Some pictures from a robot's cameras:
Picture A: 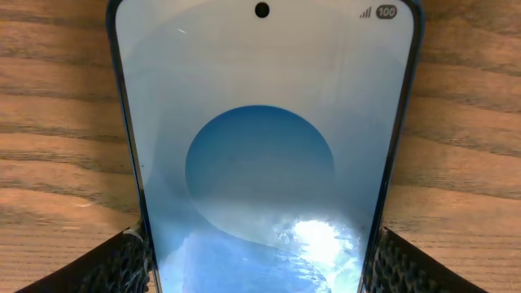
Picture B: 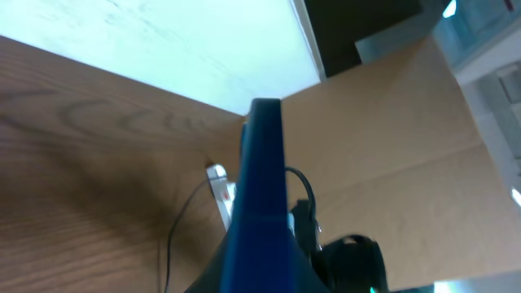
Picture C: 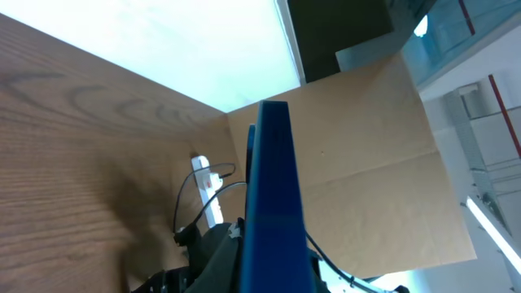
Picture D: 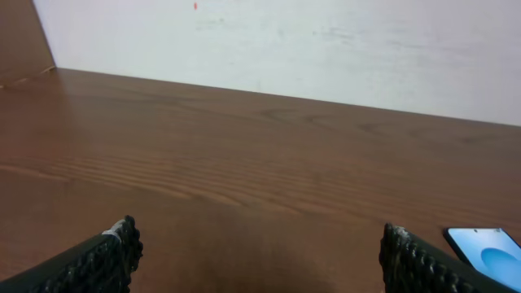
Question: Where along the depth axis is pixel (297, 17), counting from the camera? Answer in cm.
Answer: It's 51.9 cm away.

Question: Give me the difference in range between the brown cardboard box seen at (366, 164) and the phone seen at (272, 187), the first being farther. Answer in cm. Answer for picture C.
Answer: Roughly 96.5 cm.

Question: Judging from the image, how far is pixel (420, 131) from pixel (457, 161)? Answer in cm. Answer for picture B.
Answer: They're about 15.3 cm apart.

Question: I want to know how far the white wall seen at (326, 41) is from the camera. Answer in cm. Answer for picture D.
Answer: I'd estimate 53.7 cm.

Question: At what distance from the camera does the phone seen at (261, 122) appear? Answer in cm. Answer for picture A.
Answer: It's roughly 7.1 cm from the lens.

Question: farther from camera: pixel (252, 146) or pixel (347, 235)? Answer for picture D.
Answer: I think pixel (252, 146).

